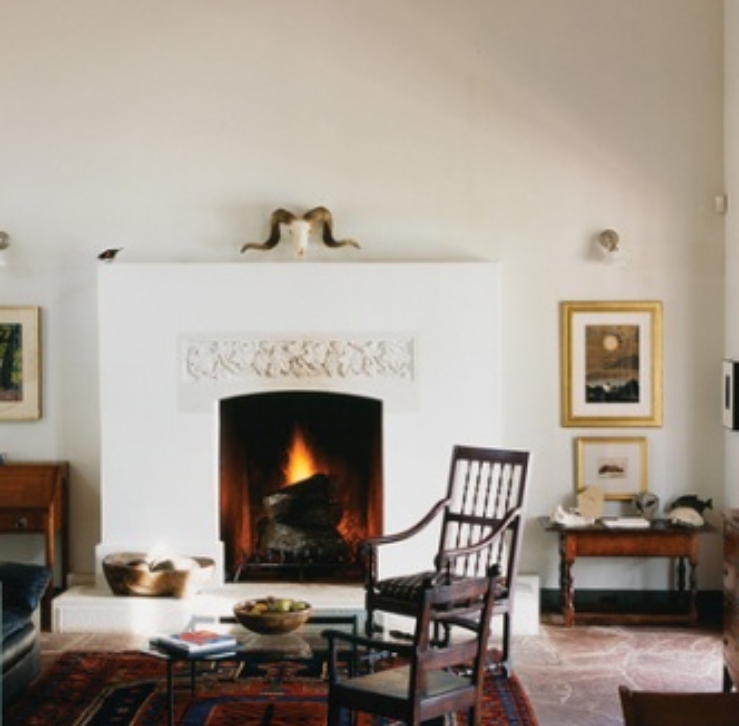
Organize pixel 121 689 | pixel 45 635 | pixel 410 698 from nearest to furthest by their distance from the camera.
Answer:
pixel 410 698
pixel 121 689
pixel 45 635

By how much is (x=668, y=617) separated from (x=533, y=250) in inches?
107

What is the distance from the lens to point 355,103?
30.7 feet

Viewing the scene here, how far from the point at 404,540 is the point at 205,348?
1.97 meters

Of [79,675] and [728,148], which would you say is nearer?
[79,675]

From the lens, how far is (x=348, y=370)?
363 inches

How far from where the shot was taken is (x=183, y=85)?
30.8 ft

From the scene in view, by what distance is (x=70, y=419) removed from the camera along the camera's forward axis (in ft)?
31.3

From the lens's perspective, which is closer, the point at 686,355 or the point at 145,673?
the point at 145,673

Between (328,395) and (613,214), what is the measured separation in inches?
95.0

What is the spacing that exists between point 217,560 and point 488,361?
7.62 ft

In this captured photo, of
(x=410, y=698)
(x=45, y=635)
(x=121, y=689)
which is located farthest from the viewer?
(x=45, y=635)

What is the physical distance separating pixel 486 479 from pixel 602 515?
1.00 m

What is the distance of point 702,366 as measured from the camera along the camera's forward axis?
9.38 metres

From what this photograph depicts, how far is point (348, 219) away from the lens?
9403 millimetres

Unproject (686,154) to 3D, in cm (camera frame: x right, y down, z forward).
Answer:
(225, -147, 932)

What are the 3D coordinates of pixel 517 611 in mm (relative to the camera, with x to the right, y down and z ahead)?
(978, 1637, 8785)

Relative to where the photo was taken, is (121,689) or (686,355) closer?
(121,689)

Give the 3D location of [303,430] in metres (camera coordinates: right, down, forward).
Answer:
(-0.48, 0.49, 9.71)

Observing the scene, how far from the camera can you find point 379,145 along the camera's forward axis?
30.7 ft

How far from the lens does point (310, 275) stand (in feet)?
30.1

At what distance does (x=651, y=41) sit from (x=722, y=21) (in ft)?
1.69

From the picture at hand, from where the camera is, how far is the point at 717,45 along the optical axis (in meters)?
9.29
